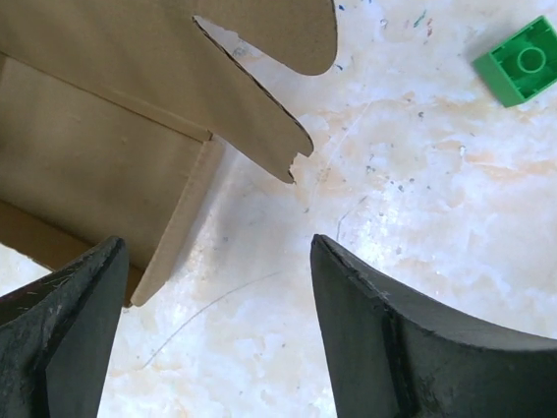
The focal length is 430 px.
Operator: To set a sponge in the opposite half of the image from the green cube at [529, 61], should the robot put it in the left or right half?
Robot: left
Operator: Starting from the middle of the photo, should the arm slide right or left to avoid the green cube at [529, 61]?
Robot: left
Operator: Of the two sideways gaps around the box at [112, 102], is the gap to the left border the larger one?
Robot: no
